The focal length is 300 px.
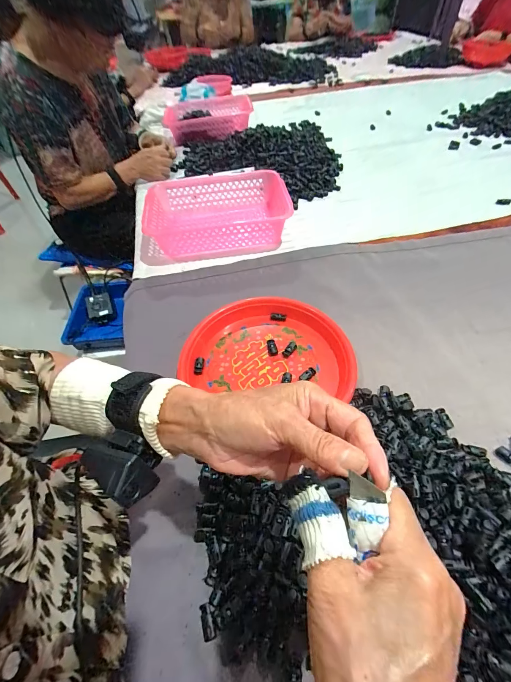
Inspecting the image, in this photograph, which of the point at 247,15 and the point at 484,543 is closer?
the point at 484,543

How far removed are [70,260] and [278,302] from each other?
851 mm

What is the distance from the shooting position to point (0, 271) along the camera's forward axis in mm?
1762

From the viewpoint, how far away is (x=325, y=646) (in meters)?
0.124

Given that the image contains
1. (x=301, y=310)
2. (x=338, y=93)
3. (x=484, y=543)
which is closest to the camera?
(x=484, y=543)

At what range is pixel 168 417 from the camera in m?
0.226

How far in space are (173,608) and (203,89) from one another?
165.5 centimetres

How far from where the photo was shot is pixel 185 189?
72.4cm

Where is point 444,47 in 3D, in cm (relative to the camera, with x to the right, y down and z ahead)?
(109.8, -171.1, 174.3)

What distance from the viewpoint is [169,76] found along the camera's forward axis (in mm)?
1517

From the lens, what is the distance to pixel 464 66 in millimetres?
1500

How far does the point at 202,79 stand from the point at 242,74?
0.252 meters

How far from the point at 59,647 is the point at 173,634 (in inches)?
3.98

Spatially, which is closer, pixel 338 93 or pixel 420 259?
pixel 420 259

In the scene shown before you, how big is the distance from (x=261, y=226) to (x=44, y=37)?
2.291ft

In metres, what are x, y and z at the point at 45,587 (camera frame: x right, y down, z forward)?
(-0.171, 0.201, 0.245)

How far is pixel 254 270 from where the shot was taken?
61.1 centimetres

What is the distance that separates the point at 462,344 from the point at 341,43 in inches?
100.93

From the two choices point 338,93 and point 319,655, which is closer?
point 319,655

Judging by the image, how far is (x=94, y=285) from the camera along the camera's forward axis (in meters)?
1.020

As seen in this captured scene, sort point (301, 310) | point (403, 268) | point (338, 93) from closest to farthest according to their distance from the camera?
1. point (301, 310)
2. point (403, 268)
3. point (338, 93)

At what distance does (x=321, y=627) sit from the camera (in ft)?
0.420

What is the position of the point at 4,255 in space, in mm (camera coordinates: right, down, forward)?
(-1501, -509, 1790)
